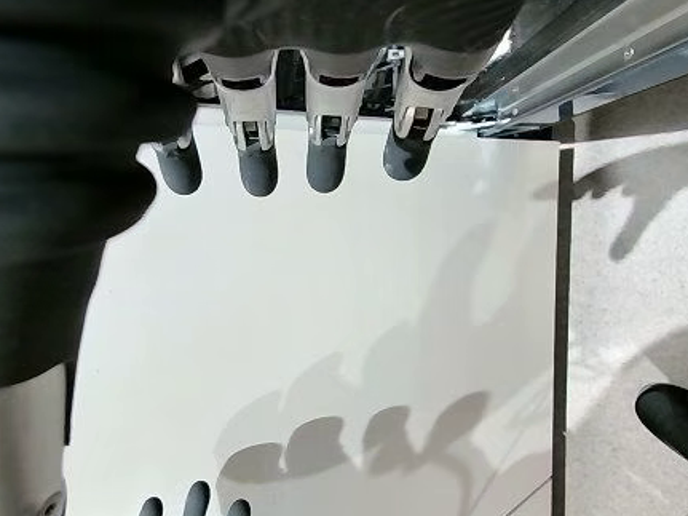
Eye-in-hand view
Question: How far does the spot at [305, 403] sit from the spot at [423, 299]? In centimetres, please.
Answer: 18.1 cm.

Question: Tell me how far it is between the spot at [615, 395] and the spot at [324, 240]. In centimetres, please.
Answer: 53.2 cm.

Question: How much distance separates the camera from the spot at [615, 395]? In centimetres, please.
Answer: 74.9 cm.

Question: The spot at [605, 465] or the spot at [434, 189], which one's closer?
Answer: The spot at [434, 189].

